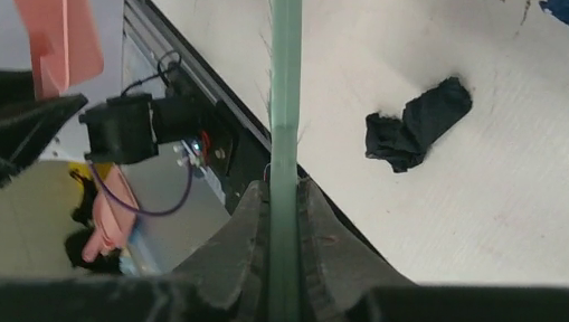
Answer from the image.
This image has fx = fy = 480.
Based on this photo, what's the distance between the surface at column 244, row 126 and the surface at column 215, row 26? I need it in cm. Use a full sentence.
Answer: The straight-line distance between the surface at column 244, row 126 and the surface at column 215, row 26 is 13.0 cm.
Based on this photo, what's the distance between the surface at column 390, row 141 and the surface at column 319, row 160? I need it in cm. Use a full sentence.
Answer: The straight-line distance between the surface at column 390, row 141 and the surface at column 319, row 160 is 11.5 cm.
Based on this photo, what's the distance between the surface at column 103, row 302 and the surface at column 561, row 125? I need it in cm. Use a full sentence.
Answer: The straight-line distance between the surface at column 103, row 302 and the surface at column 561, row 125 is 30.0 cm.
What's the z-distance of the surface at column 319, row 160 from the camera? I need it in cm. Use a full sentence.
Answer: The range from the camera to the surface at column 319, row 160 is 47.1 cm.
Tell me how far into the scene the surface at column 103, row 302 sits, measured from the camera. I need it in cm. Use a full sentence.
Answer: The z-distance from the camera to the surface at column 103, row 302 is 3.4 cm.
